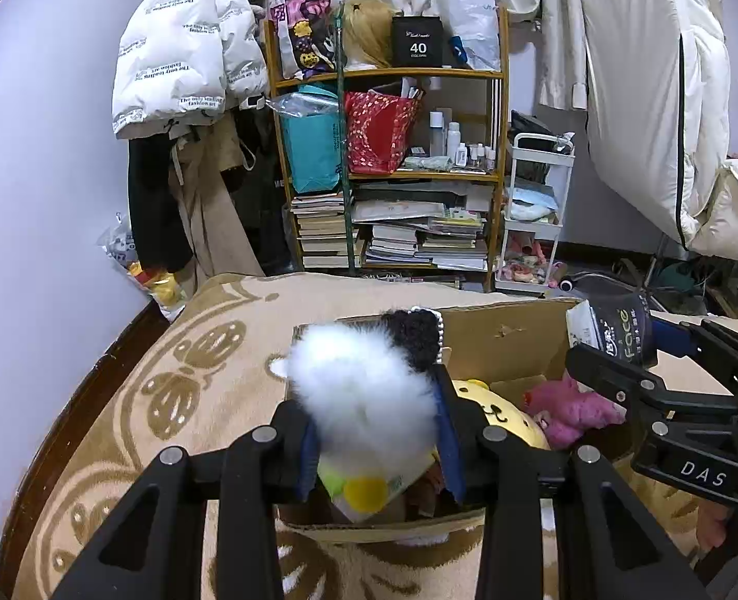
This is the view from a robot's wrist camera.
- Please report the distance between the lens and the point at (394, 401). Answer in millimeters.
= 105
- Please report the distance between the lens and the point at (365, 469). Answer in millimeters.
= 102
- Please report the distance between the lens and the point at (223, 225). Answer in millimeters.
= 936
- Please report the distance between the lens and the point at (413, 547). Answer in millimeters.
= 191
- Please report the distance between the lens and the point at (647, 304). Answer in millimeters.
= 133
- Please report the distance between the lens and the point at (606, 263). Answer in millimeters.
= 1153
